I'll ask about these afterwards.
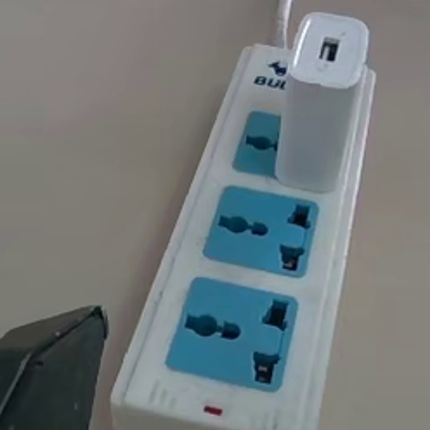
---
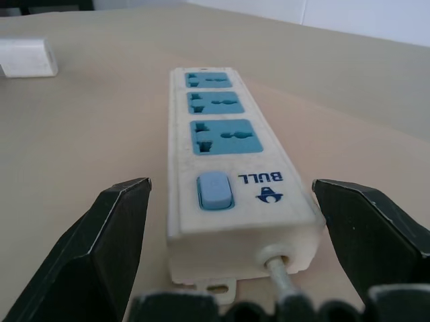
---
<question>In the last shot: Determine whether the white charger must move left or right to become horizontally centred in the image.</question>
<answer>right</answer>
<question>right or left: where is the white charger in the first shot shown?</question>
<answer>right</answer>
